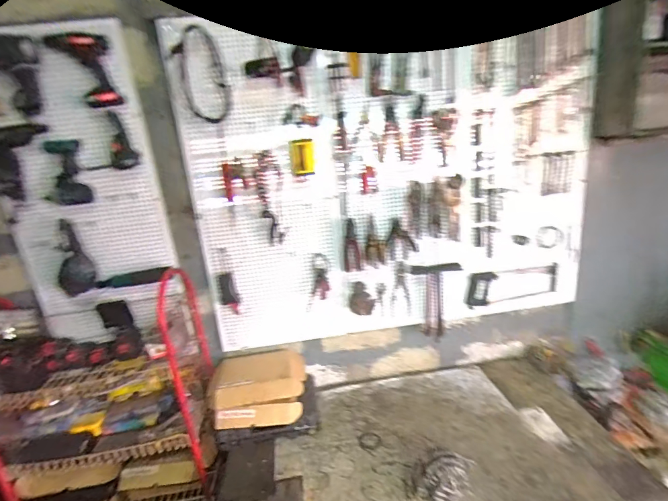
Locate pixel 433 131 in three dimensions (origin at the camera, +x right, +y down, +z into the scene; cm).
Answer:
(36.6, -43.5, 137.4)

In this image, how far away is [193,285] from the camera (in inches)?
58.61

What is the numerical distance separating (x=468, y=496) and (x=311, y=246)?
92.9 cm

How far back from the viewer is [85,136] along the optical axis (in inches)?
46.11

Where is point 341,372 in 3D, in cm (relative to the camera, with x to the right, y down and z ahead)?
(3.2, 54.6, 167.8)

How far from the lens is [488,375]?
169.0cm

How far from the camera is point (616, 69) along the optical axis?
4.464 ft

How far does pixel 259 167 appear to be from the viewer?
1313mm

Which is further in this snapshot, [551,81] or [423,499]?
[551,81]

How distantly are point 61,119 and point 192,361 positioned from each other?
3.022 ft

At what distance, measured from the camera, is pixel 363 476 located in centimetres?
120.7

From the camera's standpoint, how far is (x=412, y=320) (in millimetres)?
1585

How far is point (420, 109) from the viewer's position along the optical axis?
135.2 centimetres

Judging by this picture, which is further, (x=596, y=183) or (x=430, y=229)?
(x=596, y=183)

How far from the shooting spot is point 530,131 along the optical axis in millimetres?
1404

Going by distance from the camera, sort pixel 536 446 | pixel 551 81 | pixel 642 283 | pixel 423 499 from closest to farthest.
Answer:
pixel 423 499
pixel 536 446
pixel 551 81
pixel 642 283

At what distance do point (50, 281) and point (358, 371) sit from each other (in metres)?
1.261

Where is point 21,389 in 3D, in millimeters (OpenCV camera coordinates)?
(-1021, 454, 1225)

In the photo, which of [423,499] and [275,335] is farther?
[275,335]

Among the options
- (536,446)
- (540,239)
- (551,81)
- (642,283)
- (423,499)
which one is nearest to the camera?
(423,499)

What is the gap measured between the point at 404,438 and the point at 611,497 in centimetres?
60.7

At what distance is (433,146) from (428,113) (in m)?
0.118

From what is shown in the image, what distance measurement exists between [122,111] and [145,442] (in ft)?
3.563
